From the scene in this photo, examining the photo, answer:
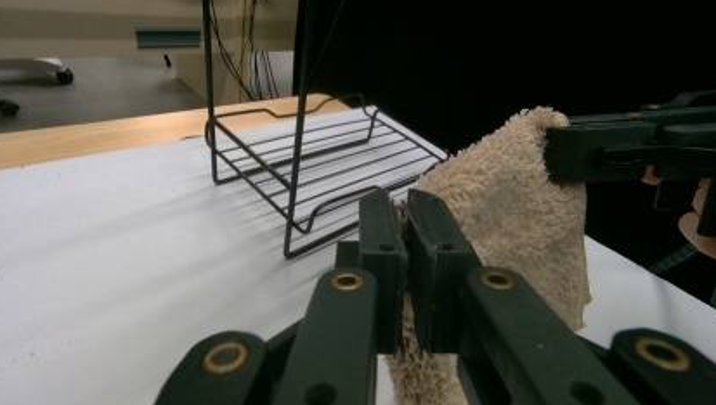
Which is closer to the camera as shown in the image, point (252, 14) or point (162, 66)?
point (252, 14)

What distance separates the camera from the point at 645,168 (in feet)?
0.504

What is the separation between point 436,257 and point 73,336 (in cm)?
21.2

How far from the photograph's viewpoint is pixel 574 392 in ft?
0.148

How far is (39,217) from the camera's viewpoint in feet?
0.826

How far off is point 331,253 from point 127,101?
1.716 meters

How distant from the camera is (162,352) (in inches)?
7.84

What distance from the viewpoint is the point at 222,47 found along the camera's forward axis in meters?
1.413

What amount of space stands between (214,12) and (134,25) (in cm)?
26.7

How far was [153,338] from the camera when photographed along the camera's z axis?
0.204 metres

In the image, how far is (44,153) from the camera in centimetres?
33.4

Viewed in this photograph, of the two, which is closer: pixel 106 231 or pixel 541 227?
pixel 541 227

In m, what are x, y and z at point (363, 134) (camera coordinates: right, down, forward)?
(0.006, -0.085, 0.467)

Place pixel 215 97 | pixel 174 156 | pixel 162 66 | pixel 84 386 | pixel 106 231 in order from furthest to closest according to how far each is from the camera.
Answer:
pixel 162 66
pixel 215 97
pixel 174 156
pixel 106 231
pixel 84 386

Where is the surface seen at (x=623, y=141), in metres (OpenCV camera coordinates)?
(0.107, -0.025, 0.151)

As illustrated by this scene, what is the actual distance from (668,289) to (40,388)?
1.527 ft

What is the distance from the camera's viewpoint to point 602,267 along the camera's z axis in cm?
35.1
